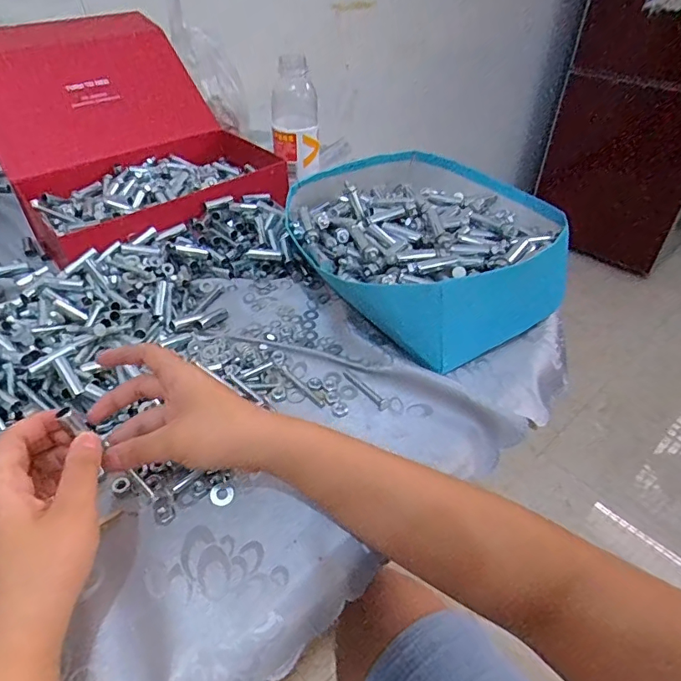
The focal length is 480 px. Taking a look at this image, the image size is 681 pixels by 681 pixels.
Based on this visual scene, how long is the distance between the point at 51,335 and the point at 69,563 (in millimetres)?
261

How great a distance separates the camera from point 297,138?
0.67 m

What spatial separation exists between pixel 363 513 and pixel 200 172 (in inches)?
20.18

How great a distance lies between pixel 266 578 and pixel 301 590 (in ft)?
0.08

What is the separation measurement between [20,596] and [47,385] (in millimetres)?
221

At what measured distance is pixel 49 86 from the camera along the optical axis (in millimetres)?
648

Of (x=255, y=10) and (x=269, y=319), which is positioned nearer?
(x=269, y=319)

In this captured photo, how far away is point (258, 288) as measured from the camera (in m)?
0.56

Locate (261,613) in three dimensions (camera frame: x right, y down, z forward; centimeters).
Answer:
(-5.0, 17.3, 30.6)

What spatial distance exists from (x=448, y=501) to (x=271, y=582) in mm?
129

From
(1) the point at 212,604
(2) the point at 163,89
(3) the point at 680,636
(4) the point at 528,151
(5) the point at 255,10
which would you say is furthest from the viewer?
(4) the point at 528,151

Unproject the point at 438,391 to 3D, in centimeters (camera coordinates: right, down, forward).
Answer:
(8.8, 4.6, 43.1)

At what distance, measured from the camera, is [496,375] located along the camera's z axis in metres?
0.46

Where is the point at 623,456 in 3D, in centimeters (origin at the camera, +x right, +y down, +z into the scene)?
(81.0, 33.1, 138.5)

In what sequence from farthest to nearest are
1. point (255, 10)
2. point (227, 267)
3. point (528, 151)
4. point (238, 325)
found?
point (528, 151) → point (255, 10) → point (227, 267) → point (238, 325)

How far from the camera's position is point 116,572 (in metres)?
0.32

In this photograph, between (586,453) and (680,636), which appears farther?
(586,453)

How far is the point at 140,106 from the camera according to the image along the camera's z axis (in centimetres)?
69.2

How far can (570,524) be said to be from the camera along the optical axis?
4.000 ft

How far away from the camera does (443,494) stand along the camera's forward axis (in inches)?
12.44

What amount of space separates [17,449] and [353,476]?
7.99 inches

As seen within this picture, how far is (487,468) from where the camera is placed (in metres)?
0.40
